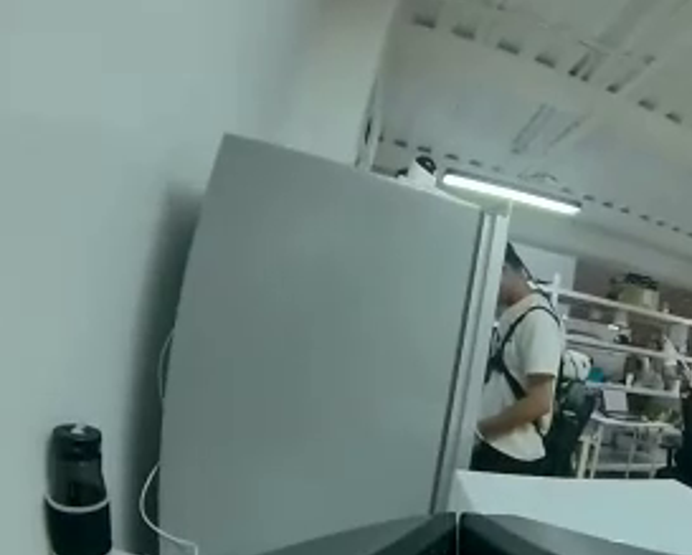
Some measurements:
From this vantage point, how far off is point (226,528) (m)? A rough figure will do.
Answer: 0.60m
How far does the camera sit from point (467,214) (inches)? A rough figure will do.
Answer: 28in
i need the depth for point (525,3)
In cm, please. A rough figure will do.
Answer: 161cm
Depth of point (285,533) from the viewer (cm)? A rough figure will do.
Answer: 61cm
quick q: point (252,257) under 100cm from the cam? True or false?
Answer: true
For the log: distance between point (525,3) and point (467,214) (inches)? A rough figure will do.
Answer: 67in
